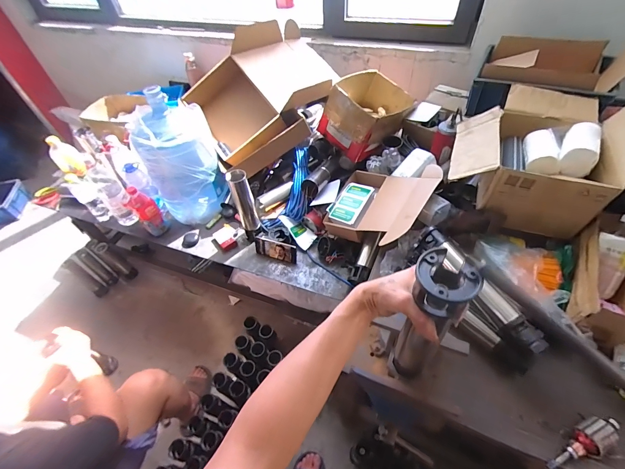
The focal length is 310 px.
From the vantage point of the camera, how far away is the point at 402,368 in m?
0.60

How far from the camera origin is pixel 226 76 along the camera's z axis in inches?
55.34

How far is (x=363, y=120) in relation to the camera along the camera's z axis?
111.7 centimetres

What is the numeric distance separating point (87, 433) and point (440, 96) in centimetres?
164.4

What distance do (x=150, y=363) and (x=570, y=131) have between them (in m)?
1.97

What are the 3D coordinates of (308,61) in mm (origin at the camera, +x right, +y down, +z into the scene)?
(-16, -762, 1355)

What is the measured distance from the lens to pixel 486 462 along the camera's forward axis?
1.11 meters

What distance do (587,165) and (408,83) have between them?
93.2cm

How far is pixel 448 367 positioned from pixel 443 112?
1.00m

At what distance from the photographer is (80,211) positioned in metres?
1.40

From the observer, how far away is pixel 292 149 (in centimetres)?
123.9

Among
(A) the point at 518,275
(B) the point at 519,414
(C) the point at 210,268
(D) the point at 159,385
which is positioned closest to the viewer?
(B) the point at 519,414

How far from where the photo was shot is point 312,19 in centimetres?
159.4

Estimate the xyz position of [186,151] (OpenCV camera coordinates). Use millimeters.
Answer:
(-438, -291, 1075)

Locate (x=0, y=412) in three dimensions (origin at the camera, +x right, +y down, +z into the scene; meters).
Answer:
(-0.953, 0.543, 0.942)

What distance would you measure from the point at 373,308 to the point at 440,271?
10.6 cm

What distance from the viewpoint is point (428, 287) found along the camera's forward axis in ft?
1.20

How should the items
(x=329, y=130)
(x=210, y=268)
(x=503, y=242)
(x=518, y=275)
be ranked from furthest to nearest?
(x=210, y=268), (x=329, y=130), (x=503, y=242), (x=518, y=275)

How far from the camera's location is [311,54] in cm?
139.1

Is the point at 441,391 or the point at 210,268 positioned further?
the point at 210,268

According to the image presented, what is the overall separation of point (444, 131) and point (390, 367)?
2.818ft

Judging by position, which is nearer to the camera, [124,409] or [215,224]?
[124,409]
